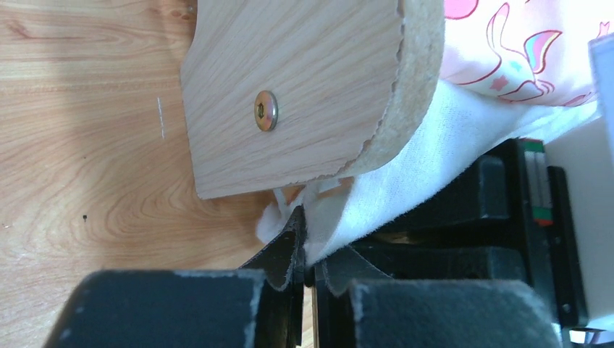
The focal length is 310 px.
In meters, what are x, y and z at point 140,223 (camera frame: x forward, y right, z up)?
(0.156, -0.087, -0.024)

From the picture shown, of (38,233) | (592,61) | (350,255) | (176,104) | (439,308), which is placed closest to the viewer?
(439,308)

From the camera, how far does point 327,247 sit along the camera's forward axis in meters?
0.090

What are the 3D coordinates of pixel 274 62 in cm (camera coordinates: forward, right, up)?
(8.7, -1.1, 3.2)

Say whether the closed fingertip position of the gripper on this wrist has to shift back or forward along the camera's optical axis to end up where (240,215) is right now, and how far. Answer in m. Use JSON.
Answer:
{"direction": "forward", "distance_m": 0.037}

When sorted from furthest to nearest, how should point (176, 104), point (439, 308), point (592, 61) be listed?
1. point (176, 104)
2. point (592, 61)
3. point (439, 308)

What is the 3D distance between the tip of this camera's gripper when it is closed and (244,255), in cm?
6.0

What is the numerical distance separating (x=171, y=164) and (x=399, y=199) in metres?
0.129

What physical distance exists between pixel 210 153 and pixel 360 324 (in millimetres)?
126

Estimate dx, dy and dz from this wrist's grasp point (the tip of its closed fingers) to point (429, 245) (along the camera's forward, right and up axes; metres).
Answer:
(-0.025, 0.048, -0.010)

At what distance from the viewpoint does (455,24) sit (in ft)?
0.278

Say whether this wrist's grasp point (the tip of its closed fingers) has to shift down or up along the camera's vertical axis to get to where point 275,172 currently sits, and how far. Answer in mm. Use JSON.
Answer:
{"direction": "up", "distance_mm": 19}

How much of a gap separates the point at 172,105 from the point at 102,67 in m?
0.036

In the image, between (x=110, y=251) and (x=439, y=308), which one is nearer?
(x=439, y=308)

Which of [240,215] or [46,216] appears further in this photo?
[240,215]

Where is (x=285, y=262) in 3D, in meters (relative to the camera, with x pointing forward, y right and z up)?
(0.082, -0.007, -0.023)

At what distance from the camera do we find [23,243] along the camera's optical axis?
13.1cm

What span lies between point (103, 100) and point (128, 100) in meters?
0.011

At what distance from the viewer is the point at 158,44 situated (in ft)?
0.559

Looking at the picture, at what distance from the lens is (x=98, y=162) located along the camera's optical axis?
0.149 m

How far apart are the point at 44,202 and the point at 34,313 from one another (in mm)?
47

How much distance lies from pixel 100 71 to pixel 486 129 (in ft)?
0.572

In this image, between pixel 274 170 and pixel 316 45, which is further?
pixel 274 170

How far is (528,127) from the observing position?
4.50 inches

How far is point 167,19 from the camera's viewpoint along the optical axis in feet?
0.573

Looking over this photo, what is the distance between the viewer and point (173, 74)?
173 mm

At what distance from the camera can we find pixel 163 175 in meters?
0.165
